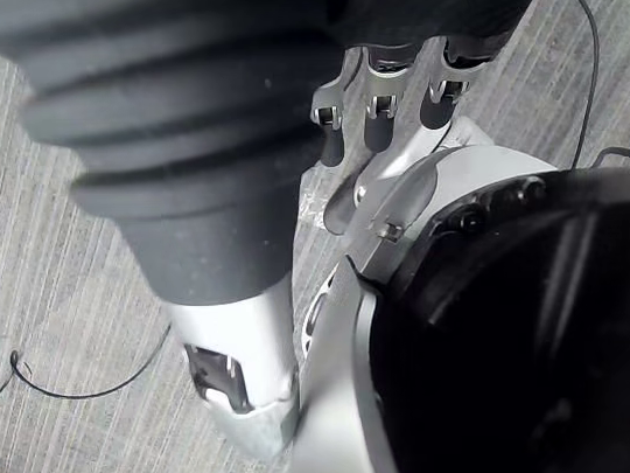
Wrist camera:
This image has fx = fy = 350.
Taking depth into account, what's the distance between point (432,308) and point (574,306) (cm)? Somewhere around 3.8 cm.
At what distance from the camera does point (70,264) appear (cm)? The camera is 67.0 cm from point (70,264).
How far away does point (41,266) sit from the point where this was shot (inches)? Maybe 26.4 in.
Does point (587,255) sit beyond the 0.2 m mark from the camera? No
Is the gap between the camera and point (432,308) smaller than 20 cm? Yes
